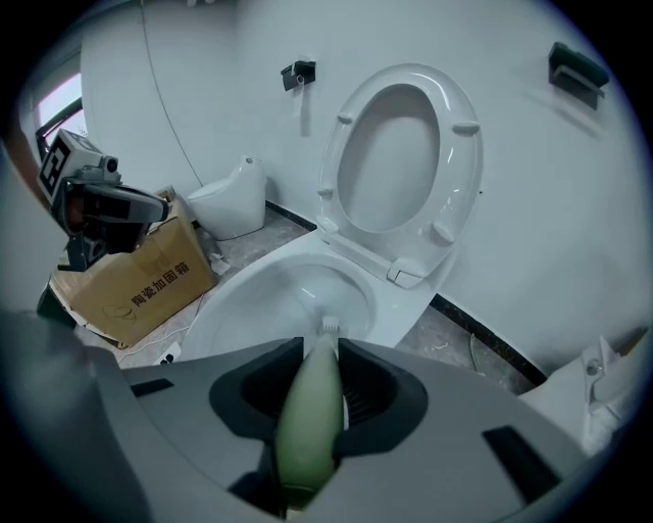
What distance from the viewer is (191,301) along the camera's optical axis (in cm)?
71.9

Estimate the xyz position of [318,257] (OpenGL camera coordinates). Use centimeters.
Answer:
(-1.6, 1.7, -42.1)

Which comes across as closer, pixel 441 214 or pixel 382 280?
pixel 441 214

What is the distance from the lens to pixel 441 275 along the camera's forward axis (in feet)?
0.95

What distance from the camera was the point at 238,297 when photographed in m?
0.33

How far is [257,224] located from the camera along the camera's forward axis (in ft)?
4.16

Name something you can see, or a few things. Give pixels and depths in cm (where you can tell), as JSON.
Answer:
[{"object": "handle", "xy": [311, 420]}, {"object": "bowl", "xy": [266, 297], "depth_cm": 39.4}]

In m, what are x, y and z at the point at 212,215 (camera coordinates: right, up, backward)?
(-0.854, 0.375, -1.001)

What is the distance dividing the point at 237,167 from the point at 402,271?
4.674 feet

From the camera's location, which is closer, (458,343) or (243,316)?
(243,316)

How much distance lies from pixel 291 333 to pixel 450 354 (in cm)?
70.6

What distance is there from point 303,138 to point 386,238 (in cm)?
92.4

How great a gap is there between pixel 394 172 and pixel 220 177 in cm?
179.5

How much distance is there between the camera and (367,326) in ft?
0.96

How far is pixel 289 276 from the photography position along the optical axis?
434 mm

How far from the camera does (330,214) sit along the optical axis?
0.41m

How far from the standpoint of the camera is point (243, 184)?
0.98 metres

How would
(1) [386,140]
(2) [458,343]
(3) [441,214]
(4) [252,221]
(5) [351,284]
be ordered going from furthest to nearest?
(4) [252,221]
(2) [458,343]
(5) [351,284]
(1) [386,140]
(3) [441,214]
